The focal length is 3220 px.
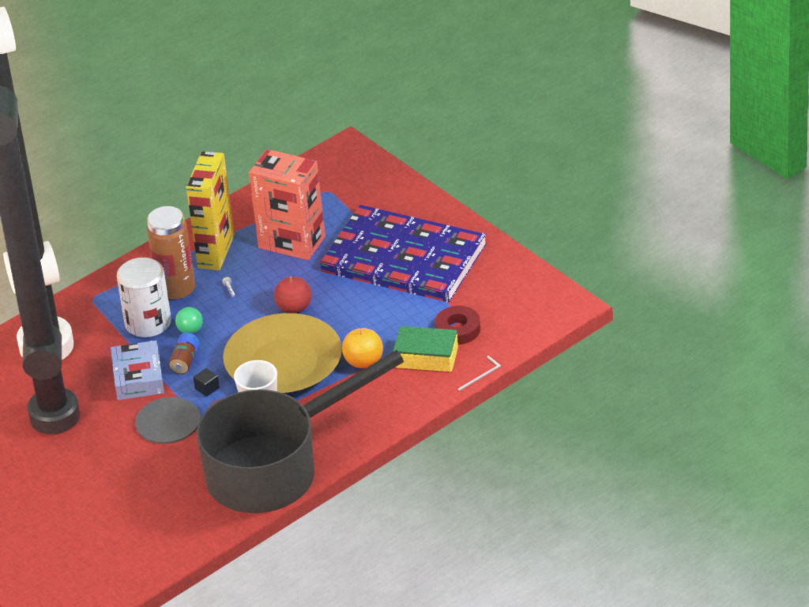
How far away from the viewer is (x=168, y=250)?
16.629 ft

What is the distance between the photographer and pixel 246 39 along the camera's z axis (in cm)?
678.2

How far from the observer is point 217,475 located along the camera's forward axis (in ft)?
15.556

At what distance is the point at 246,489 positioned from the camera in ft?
15.535

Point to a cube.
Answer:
[206, 382]

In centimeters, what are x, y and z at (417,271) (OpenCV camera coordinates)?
(2.1, -5.1, 512.5)

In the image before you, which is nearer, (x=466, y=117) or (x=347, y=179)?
(x=347, y=179)

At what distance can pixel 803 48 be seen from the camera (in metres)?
6.127

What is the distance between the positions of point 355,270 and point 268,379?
1.058 ft

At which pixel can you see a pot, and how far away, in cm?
[268, 442], 487.4 cm

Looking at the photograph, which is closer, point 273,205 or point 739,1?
point 273,205

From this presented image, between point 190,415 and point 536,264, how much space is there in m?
0.627

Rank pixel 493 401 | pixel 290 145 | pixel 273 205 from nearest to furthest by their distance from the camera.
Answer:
pixel 273 205 → pixel 493 401 → pixel 290 145

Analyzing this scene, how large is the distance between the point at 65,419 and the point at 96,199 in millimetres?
1553

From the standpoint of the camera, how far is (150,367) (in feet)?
16.339

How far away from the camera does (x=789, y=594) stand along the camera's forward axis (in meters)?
5.479

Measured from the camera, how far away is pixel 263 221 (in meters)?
5.181

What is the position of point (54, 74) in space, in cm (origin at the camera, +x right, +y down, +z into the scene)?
(-73.2, -47.9, 673.4)

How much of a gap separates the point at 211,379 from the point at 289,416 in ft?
0.581
